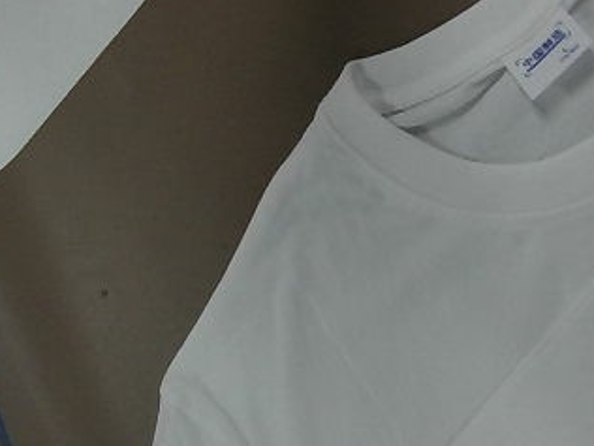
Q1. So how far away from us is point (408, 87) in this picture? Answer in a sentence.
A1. Point (408, 87) lies at roughly 37.2 cm from the camera.

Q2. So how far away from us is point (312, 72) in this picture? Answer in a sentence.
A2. Point (312, 72) lies at roughly 40.4 cm from the camera.

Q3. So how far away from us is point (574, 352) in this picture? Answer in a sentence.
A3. Point (574, 352) lies at roughly 32.7 cm from the camera.

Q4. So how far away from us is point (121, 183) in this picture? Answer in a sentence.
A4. Point (121, 183) lies at roughly 47.7 cm from the camera.

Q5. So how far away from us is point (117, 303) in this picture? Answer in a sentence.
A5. Point (117, 303) lies at roughly 47.6 cm from the camera.

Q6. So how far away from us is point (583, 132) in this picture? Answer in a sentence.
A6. Point (583, 132) lies at roughly 32.8 cm from the camera.

